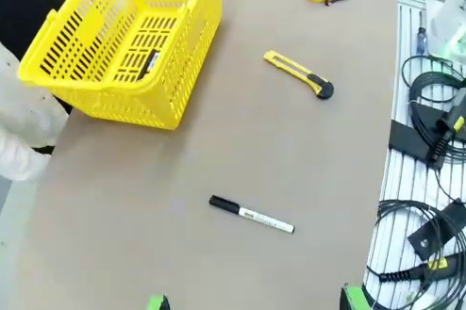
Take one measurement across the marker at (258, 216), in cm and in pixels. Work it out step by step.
Physical span ≈ 13.5 cm
Edge pixels: (210, 199), (293, 229)
Span in the image = √((293 − 210)² + (229 − 199)²) = 88 px
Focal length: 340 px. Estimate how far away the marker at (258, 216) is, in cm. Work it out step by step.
Distance from the camera = focal length × physical span / span in the image = 340 × 13.5 / 88 = 52.2 cm
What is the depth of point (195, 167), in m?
0.551
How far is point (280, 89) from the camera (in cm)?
57.5
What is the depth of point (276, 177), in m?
0.532
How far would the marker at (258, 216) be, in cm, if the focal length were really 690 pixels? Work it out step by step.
Distance from the camera = focal length × physical span / span in the image = 690 × 13.5 / 88 = 105.9 cm
